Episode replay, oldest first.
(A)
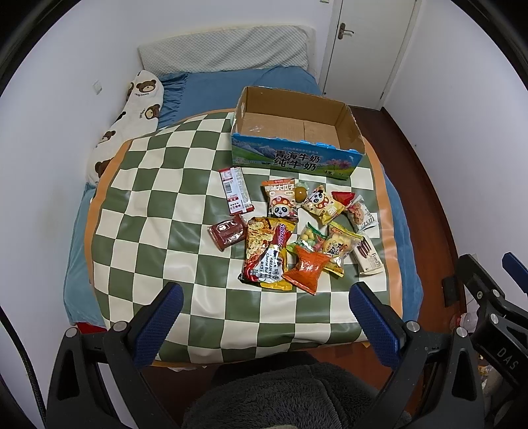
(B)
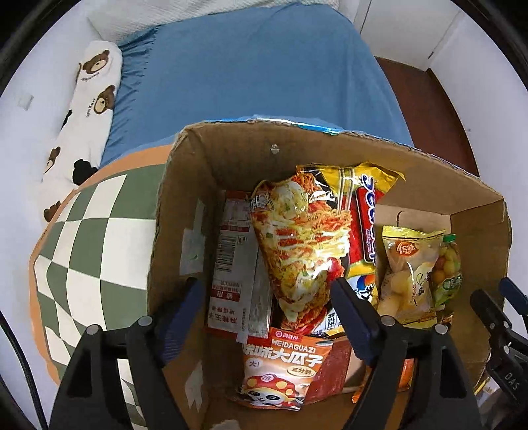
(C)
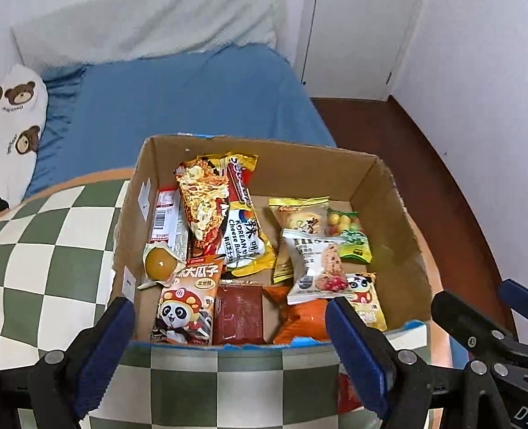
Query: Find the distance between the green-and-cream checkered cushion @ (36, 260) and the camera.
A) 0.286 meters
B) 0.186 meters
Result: A
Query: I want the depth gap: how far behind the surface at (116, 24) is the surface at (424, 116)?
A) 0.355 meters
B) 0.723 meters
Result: B
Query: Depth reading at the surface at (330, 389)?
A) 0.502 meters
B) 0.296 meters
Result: B
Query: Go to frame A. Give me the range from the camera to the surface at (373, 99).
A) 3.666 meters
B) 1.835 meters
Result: B
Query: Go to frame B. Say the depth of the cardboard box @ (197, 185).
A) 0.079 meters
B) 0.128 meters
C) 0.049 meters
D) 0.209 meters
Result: B
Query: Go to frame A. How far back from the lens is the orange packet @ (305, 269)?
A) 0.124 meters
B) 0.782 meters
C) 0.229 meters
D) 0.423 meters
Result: D
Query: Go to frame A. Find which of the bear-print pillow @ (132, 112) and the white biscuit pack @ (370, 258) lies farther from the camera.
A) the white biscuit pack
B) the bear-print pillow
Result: B
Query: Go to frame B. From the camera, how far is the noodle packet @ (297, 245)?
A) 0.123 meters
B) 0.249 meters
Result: A
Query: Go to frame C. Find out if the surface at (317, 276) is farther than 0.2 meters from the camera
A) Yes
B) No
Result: A
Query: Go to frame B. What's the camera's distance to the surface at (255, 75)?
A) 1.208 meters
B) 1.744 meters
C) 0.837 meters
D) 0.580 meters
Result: D
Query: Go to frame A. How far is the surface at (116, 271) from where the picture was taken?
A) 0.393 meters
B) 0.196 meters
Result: A
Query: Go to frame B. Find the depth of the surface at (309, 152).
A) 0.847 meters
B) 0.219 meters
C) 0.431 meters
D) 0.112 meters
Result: D
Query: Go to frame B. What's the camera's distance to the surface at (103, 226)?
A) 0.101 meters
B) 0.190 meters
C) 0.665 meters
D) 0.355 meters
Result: B
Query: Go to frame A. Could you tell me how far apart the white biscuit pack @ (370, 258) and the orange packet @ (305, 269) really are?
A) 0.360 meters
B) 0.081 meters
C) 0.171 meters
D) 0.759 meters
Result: C
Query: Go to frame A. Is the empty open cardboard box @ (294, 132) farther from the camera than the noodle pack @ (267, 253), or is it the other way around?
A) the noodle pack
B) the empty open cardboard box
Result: B
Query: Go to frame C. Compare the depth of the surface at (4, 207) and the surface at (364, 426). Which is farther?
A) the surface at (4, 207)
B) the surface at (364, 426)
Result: A
